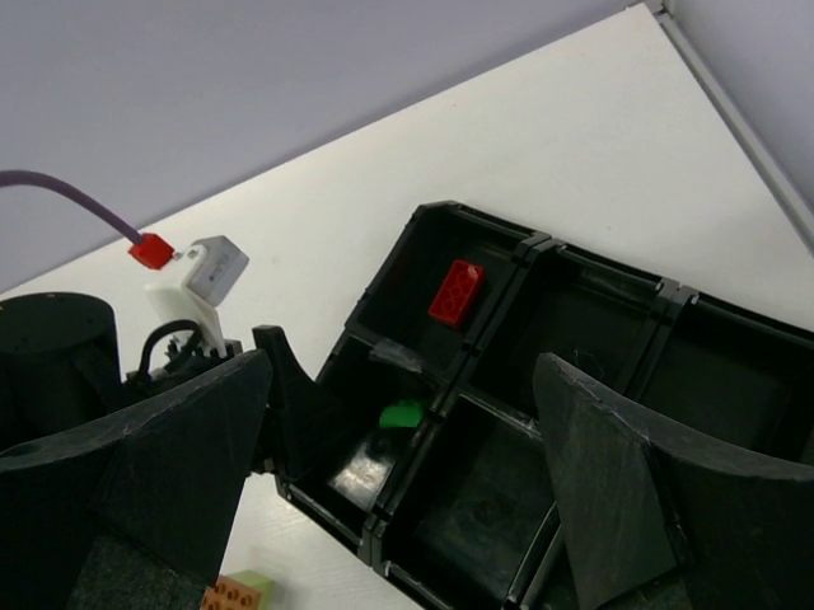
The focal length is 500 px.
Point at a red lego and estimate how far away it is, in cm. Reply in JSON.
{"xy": [455, 291], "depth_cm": 50.6}
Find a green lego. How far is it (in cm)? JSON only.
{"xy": [402, 414], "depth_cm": 46.9}
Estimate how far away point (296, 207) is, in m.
0.648
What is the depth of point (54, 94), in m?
0.536
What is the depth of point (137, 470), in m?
0.084
